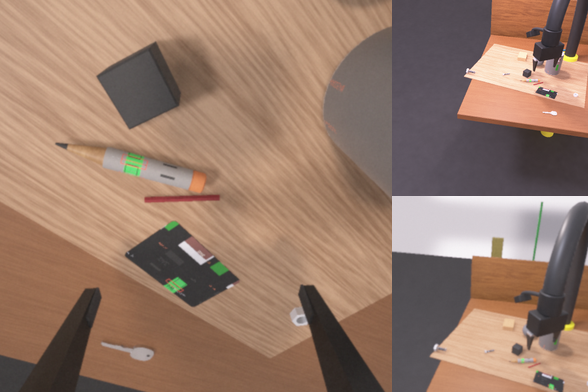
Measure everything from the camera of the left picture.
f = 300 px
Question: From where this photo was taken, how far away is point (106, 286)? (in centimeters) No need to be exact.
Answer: About 26 cm.

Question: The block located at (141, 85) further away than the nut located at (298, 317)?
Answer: no

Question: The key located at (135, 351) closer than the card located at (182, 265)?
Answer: no

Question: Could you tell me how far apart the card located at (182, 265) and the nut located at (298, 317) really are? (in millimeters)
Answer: Straight line: 121 mm.

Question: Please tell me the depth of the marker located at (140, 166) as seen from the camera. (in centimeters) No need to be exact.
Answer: It's about 19 cm away.

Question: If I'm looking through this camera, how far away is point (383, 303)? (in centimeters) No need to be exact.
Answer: Maybe 28 cm.

